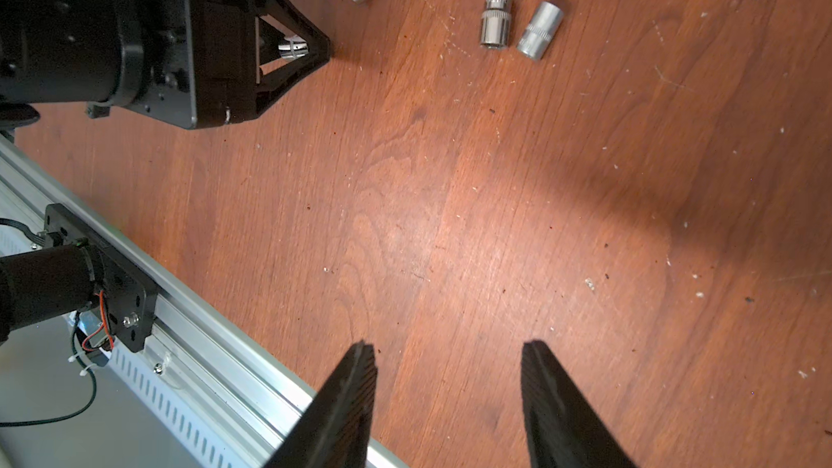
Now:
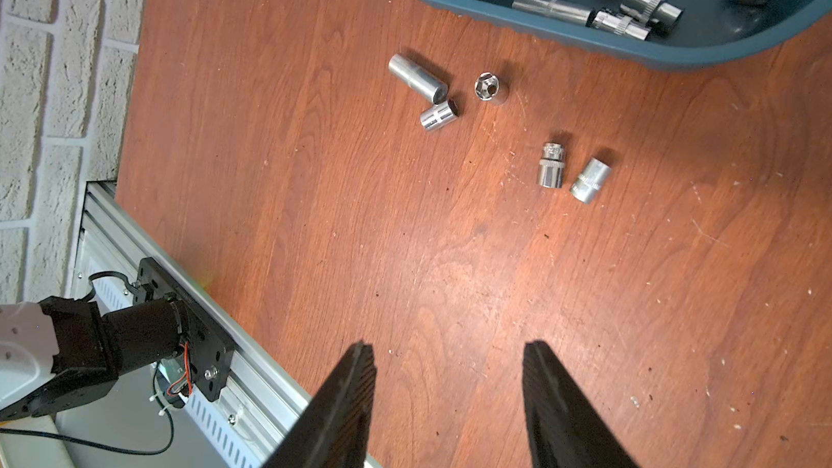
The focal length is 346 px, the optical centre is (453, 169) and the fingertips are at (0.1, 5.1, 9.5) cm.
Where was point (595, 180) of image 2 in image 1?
[544, 26]
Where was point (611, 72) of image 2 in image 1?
out of view
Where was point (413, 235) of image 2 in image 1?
[345, 133]
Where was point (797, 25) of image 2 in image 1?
out of view
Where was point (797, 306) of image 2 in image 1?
[768, 148]
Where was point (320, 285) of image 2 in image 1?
[245, 207]
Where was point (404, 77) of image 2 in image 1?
out of view
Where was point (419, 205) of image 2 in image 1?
[350, 97]
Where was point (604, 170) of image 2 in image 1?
[554, 13]
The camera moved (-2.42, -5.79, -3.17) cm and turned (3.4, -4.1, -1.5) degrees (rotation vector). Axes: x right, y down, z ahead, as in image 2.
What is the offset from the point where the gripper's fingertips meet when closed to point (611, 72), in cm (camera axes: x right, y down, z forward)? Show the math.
Same point in image 1: out of view, so can't triangulate
Depth by eye ≈ 20.5 cm
Right of the camera ≈ 9.4 cm
Down from the camera ≈ -5.4 cm
Offset = (right, down, depth) - fingertips = (9.4, -5.4, 20.5) - (0.1, 5.1, 9.5) = (9.3, -10.5, 11.0) cm
Between the fingers? no
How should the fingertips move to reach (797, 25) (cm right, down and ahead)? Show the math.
Same point in image 1: out of view, so can't triangulate
Depth by eye ≈ 11.7 cm
Right of the camera ≈ 11.7 cm
Down from the camera ≈ -4.5 cm
Offset = (right, down, depth) - fingertips = (11.7, -4.5, 11.7) - (0.1, 5.1, 9.5) = (11.6, -9.6, 2.2) cm
Between the fingers? no
